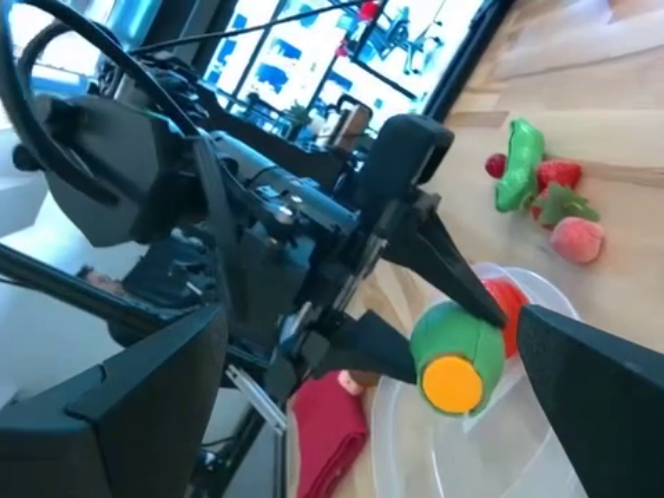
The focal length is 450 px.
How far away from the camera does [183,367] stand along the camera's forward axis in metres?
0.082

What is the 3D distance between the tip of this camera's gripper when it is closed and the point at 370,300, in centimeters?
52.7

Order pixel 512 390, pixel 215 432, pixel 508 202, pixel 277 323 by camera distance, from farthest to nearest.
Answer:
1. pixel 215 432
2. pixel 508 202
3. pixel 512 390
4. pixel 277 323

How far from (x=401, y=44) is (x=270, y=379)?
3.901 m

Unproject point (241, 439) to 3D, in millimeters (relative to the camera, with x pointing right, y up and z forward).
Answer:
(-173, -365, 871)

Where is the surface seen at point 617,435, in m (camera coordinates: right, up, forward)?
(0.049, -0.032, 0.075)

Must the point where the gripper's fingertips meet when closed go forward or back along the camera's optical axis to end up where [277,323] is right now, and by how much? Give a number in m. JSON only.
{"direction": "forward", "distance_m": 0.101}

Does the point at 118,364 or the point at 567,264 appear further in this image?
the point at 567,264

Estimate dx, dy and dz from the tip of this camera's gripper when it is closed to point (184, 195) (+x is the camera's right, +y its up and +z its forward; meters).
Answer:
(-0.079, 0.042, 0.096)

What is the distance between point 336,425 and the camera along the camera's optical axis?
503 mm

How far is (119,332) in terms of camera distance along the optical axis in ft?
2.435

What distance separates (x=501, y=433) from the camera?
11.51 inches

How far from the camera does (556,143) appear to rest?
39.7cm

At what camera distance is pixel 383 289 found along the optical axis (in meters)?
0.604

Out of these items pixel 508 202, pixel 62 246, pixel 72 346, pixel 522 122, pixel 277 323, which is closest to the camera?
pixel 277 323

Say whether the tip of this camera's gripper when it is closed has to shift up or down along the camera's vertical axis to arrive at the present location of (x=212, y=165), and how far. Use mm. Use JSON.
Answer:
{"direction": "up", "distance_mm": 56}

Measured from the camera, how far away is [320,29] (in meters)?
3.885

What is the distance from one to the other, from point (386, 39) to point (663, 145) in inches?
150.20

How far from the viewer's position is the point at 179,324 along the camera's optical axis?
9.4cm

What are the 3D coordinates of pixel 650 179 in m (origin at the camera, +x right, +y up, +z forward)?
(0.204, 0.045, 0.281)

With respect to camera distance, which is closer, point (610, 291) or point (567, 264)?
point (610, 291)

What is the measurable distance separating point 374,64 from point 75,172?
12.758ft

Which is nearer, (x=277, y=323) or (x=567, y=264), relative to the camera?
(x=277, y=323)

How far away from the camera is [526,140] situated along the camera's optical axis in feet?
1.288

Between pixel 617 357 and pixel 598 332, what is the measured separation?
0.49 inches

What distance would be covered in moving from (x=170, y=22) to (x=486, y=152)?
4.255 meters

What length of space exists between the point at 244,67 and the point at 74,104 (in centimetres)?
408.7
